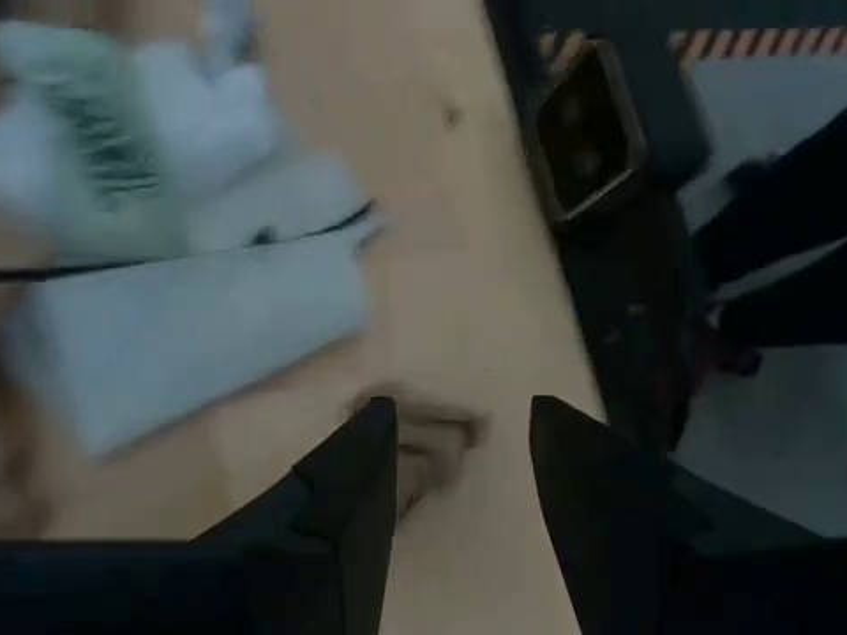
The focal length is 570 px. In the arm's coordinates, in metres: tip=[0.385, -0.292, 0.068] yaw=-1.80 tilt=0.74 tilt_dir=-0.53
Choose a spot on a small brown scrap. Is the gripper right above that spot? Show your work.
Small brown scrap: pixel (431, 440)
Spot straight below the gripper: (394, 461)
Error right in the picture ≈ 0.010 m
Error up in the picture ≈ 0.005 m
Picture right, in the arm's axes = (cos(yaw), sin(yaw)) = (cos(-1.80), sin(-1.80)) = (-0.227, -0.974)
Picture up, in the arm's axes = (-sin(yaw), cos(yaw)) = (0.974, -0.227)
Move = error right * picture right + error up * picture up = 0.010 * (-0.227, -0.974) + 0.005 * (0.974, -0.227) = (0.003, -0.011) m
Goal = tip + move = (0.385, -0.292) + (0.003, -0.011) = (0.388, -0.303) m
Length of the move = sqrt(0.003^2 + (-0.011)^2) = 0.011 m
Lined up (within 0.02 m)? 0.011 < 0.02, so yes
